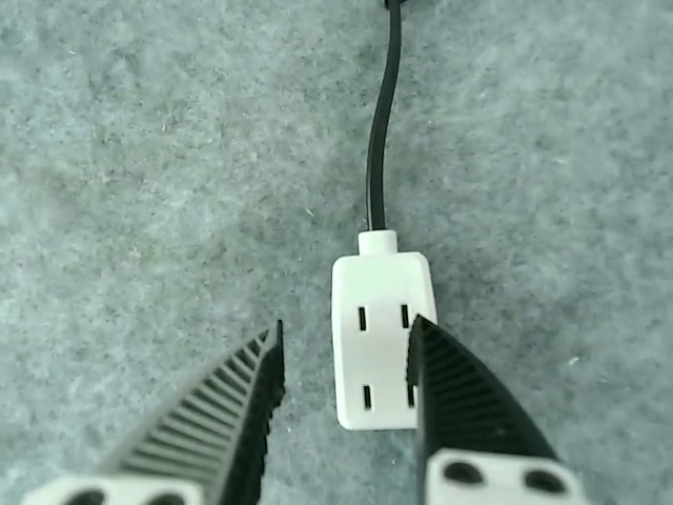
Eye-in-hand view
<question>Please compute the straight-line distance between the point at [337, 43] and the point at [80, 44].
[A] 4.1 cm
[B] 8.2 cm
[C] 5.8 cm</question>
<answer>B</answer>
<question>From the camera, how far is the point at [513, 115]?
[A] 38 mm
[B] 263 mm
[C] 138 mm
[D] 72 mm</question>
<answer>C</answer>
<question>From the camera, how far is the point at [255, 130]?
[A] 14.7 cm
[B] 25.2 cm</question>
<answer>A</answer>
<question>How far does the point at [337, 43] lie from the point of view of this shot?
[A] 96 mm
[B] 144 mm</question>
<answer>B</answer>
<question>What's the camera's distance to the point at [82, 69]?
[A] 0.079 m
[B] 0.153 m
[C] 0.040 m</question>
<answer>B</answer>
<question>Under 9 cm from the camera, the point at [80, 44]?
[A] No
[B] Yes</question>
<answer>A</answer>
